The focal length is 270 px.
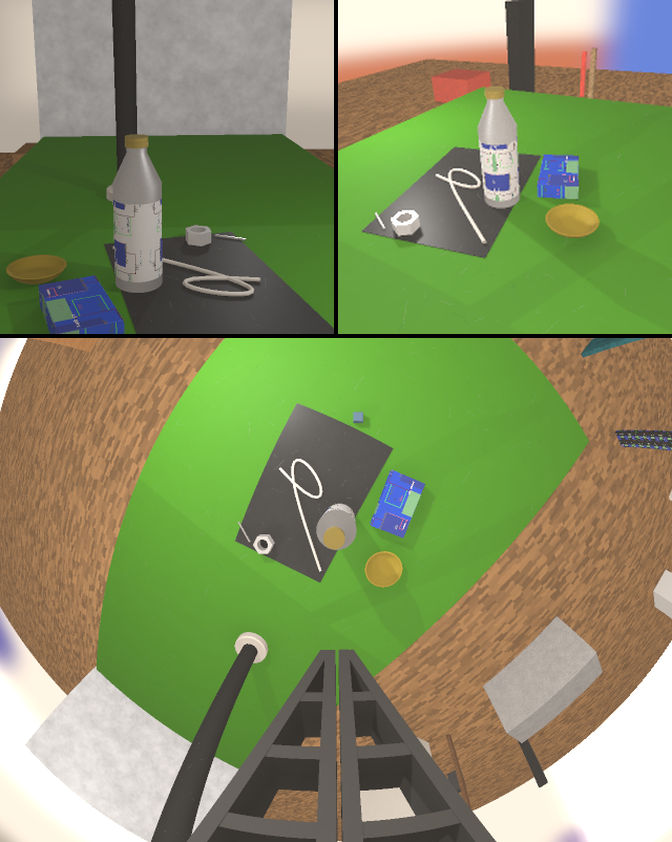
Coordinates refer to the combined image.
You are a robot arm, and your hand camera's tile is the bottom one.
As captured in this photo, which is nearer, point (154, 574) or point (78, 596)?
point (154, 574)

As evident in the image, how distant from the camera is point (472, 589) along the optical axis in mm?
1392

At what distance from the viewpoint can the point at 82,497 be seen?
1250mm

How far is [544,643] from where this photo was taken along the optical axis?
1.411m

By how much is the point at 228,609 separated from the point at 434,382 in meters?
0.726

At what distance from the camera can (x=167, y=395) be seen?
3.321ft

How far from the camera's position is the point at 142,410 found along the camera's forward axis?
40.92 inches

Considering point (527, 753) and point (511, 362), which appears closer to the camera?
point (511, 362)

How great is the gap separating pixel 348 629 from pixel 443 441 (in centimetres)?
48.8

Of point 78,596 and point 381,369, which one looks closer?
point 381,369

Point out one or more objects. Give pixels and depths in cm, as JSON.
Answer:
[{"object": "bowl", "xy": [384, 569], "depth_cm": 58.2}, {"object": "bottle", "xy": [338, 521], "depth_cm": 38.4}, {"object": "block", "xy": [357, 417], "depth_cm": 44.3}, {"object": "nut", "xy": [258, 545], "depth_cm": 56.5}, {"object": "box", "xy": [397, 504], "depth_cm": 50.1}]

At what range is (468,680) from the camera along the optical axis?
1.661 m

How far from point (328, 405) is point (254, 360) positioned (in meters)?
0.209

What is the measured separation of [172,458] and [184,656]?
22.88 inches

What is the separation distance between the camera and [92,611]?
1.641 m

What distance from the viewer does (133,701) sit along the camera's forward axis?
87.7cm

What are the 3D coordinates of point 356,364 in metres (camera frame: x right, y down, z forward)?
(0.042, -0.463, 0.409)

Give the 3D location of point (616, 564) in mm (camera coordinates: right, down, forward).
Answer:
(2161, -199, 1230)
